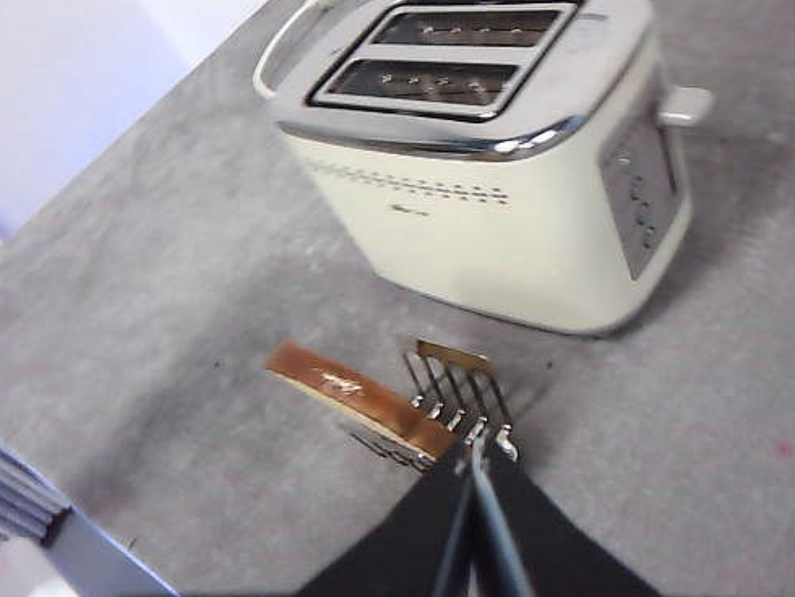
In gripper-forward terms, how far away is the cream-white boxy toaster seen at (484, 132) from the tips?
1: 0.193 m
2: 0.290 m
2

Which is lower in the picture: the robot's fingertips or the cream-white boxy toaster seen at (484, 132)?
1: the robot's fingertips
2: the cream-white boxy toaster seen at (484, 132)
1

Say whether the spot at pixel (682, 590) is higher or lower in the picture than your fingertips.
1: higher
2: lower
2

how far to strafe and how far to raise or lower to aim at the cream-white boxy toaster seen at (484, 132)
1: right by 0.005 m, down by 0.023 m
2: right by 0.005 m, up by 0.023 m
2

